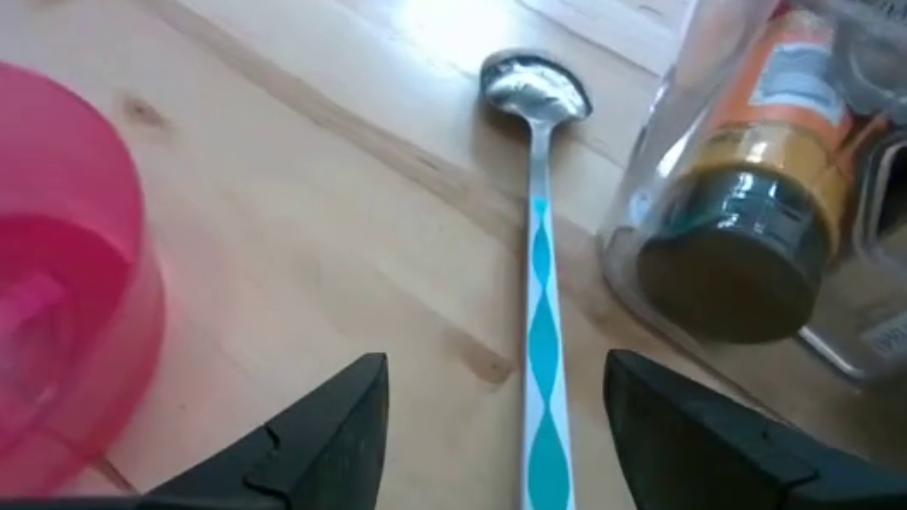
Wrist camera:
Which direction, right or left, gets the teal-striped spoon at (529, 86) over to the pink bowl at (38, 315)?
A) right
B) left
B) left
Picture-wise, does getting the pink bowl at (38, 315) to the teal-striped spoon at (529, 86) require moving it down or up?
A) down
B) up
B) up
